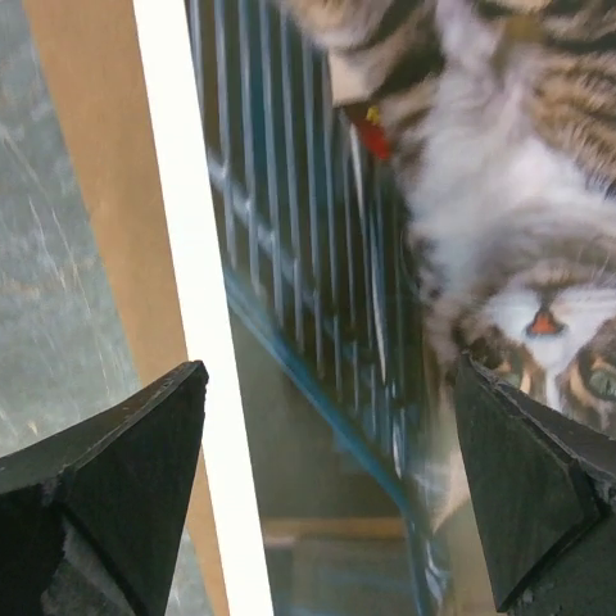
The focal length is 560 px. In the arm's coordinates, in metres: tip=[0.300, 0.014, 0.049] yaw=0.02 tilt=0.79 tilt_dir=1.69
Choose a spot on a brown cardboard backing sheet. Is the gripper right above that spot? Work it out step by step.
Brown cardboard backing sheet: pixel (82, 31)
Going straight down, the gripper lands at: (340, 347)
Offset right in the image: about -0.086 m
Offset up in the image: about 0.105 m
Image right, in the arm's axes = (cos(yaw), sin(yaw)) = (cos(0.02), sin(0.02)) = (1.000, 0.020)
Image up, in the arm's axes = (-sin(yaw), cos(yaw)) = (-0.020, 1.000)
Move = offset right * image right + offset up * image up = -0.086 * (1.000, 0.020) + 0.105 * (-0.020, 1.000) = (-0.088, 0.103) m
New position = tip + move = (0.300, 0.014) + (-0.088, 0.103) = (0.212, 0.117) m
Distance to move = sqrt((-0.088)^2 + 0.103^2) = 0.135 m
Lined up (within 0.02 m)? 0.135 >= 0.02, so no
